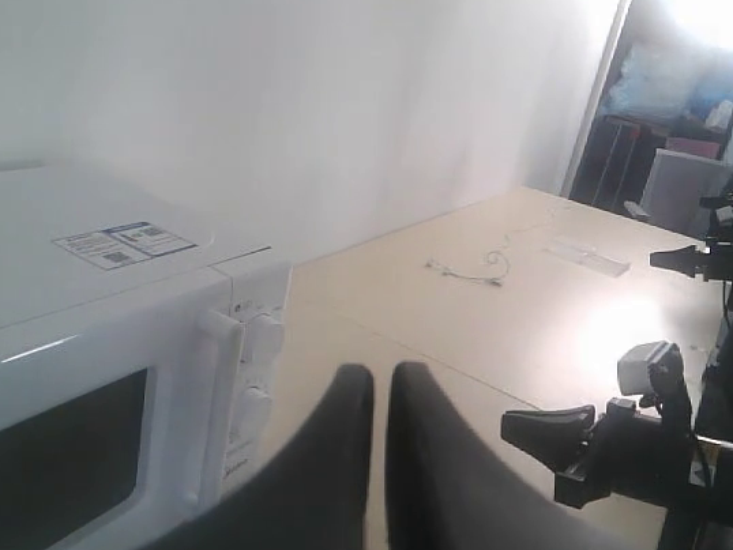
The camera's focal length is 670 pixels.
Guess how far pixel (601, 161) is from the lens.
[A] 279.5 cm
[B] 414.6 cm
A
For this image, determine the depth of pixel (379, 458).
[A] 16.1 cm
[B] 77.7 cm
[C] 35.4 cm
B
Estimate the distance that separates pixel (379, 458) and pixel (503, 505).
[A] 291.2 cm
[B] 73.0 cm
[C] 581.4 cm
[D] 145.8 cm
B
As seen in the photo, which lies farther from the camera: pixel (636, 535) or pixel (503, 505)?
[A] pixel (503, 505)
[B] pixel (636, 535)
B
